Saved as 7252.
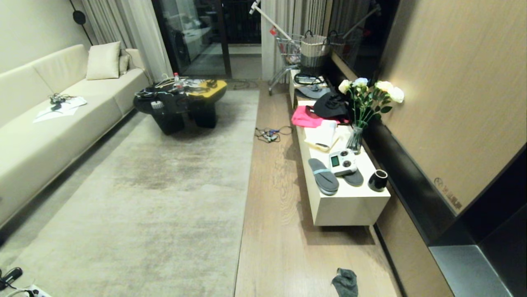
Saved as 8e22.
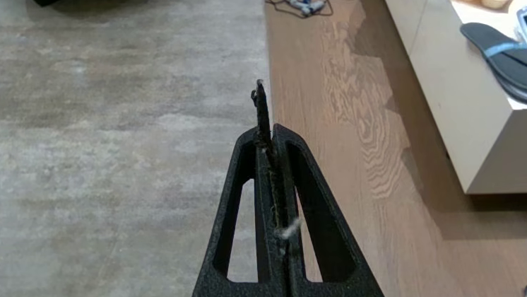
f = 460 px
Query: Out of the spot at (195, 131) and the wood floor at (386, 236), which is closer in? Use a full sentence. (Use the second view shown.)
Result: Between the spot at (195, 131) and the wood floor at (386, 236), the lens is nearest to the wood floor at (386, 236).
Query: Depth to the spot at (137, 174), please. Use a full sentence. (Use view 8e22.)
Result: The picture puts the spot at (137, 174) at a depth of 1.33 meters.
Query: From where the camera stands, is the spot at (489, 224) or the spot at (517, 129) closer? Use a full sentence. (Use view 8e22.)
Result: Measured from the camera, the closer of the spot at (489, 224) and the spot at (517, 129) is the spot at (517, 129).
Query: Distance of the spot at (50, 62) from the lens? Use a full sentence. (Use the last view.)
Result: From where the picture was taken, the spot at (50, 62) is about 1.68 meters away.
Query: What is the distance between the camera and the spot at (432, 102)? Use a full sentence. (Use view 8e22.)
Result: The spot at (432, 102) lies at roughly 1.38 meters from the camera.
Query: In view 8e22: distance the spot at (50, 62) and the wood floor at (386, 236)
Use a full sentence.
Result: The segment joining the spot at (50, 62) and the wood floor at (386, 236) has a length of 1.34 meters.
